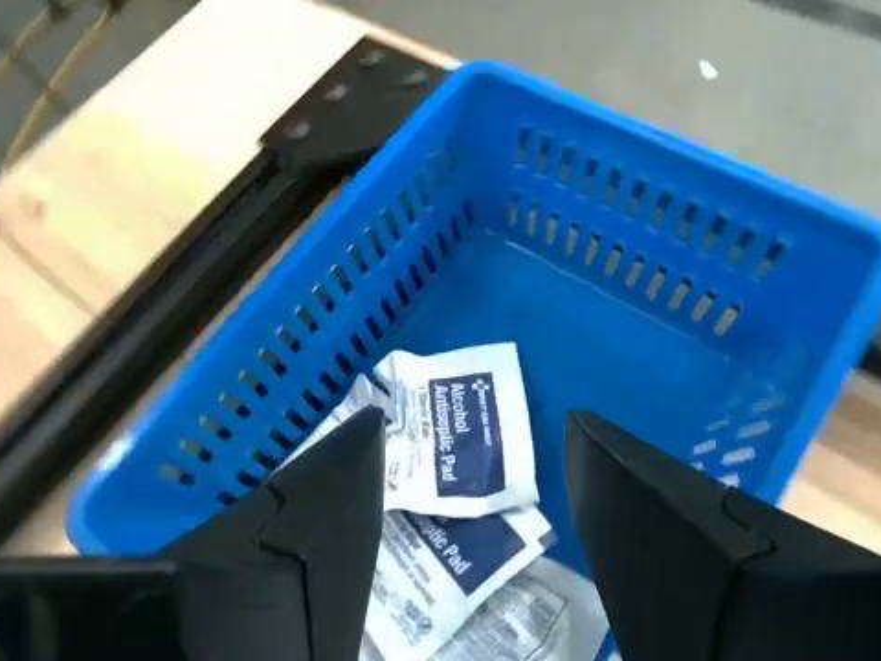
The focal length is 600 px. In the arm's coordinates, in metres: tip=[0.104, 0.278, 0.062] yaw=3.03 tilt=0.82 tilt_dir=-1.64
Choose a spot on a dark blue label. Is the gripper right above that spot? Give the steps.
Dark blue label: pixel (474, 544)
Going straight down, the gripper lands at: (467, 499)
Gap right in the image ~ 0.001 m
Gap up in the image ~ -0.011 m
Image right, in the arm's axes = (cos(yaw), sin(yaw)) = (cos(3.03), sin(3.03)) = (-0.994, 0.111)
Image up, in the arm's axes = (-sin(yaw), cos(yaw)) = (-0.111, -0.994)
Move = gap right * image right + gap up * image up = 0.001 * (-0.994, 0.111) + (-0.011) * (-0.111, -0.994) = (0.000, 0.011) m
New position = tip + move = (0.104, 0.278) + (0.000, 0.011) = (0.104, 0.289) m
Distance to move = sqrt(0.000**2 + 0.011**2) = 0.011 m
Lined up (within 0.02 m)? 0.011 < 0.02, so yes
